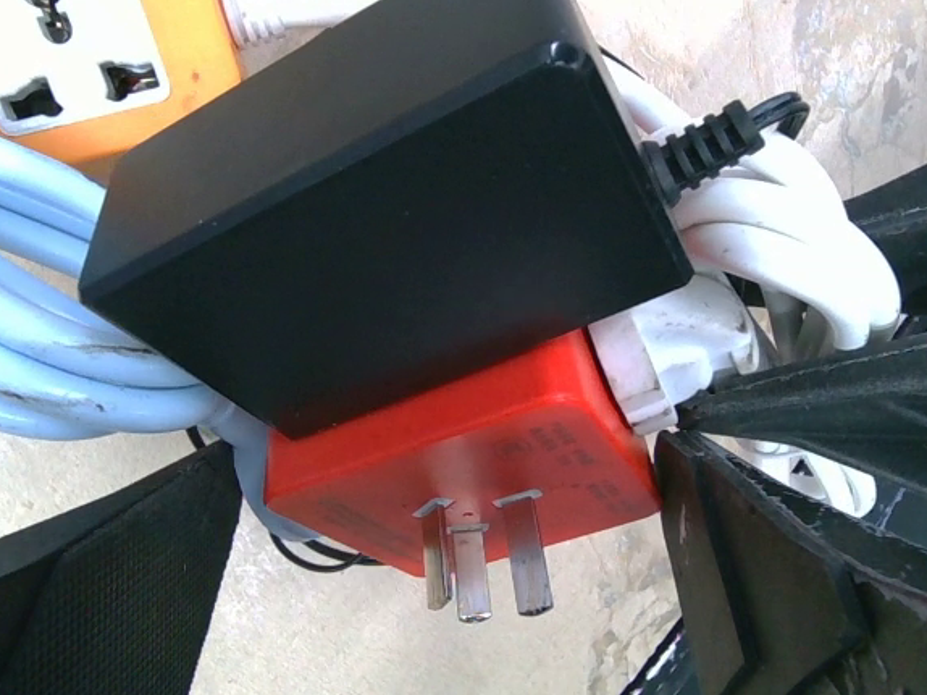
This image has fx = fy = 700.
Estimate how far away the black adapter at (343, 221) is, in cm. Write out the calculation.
True size ~ 7.0 cm
Edges: (119, 324), (615, 97)
Apparent size = sqrt((615 - 119)**2 + (324 - 97)**2) = 545 px
Depth = focal length * true size / apparent size = 700 * 7.0 / 545 = 9.0 cm
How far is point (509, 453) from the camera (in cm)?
11.3
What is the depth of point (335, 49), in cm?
9.0
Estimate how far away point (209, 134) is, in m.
0.094
